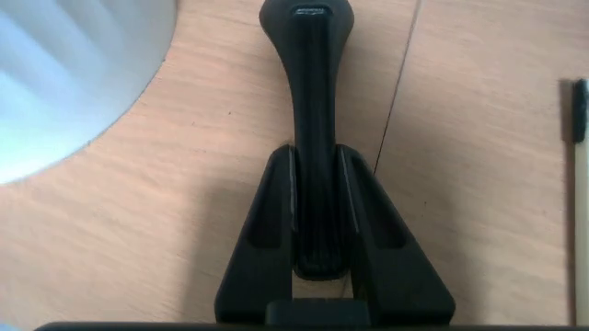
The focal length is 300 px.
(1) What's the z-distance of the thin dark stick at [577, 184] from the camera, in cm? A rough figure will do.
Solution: The depth is 13 cm.
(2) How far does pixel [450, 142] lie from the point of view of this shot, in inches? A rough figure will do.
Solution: Approximately 6 in.
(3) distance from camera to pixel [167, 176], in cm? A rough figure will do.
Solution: It's 14 cm away.
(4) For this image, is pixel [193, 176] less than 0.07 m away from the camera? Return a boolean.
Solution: False
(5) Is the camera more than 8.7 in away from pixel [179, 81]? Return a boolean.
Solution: False
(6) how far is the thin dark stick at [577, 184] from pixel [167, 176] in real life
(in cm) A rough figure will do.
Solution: About 18 cm.
